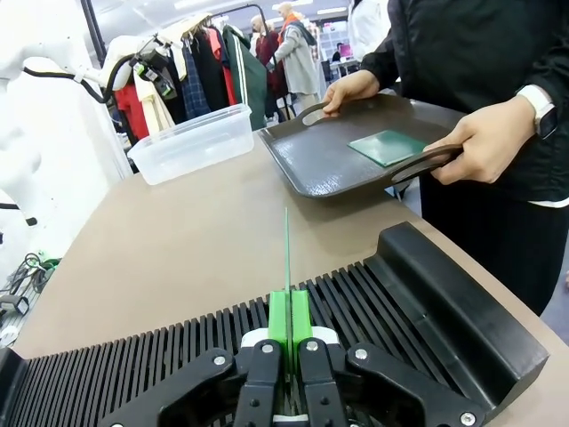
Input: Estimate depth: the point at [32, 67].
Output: 0.71 m from the camera.
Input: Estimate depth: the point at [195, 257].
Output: 0.40 m from the camera.
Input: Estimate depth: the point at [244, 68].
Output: 1.70 m from the camera.
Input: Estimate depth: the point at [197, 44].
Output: 1.67 m from the camera.
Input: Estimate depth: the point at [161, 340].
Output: 0.26 m from the camera.
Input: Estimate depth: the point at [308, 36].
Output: 2.83 m from the camera.
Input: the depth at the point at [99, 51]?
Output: 1.71 m, roughly.
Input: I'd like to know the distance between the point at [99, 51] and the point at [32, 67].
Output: Around 1.28 m, point to point.
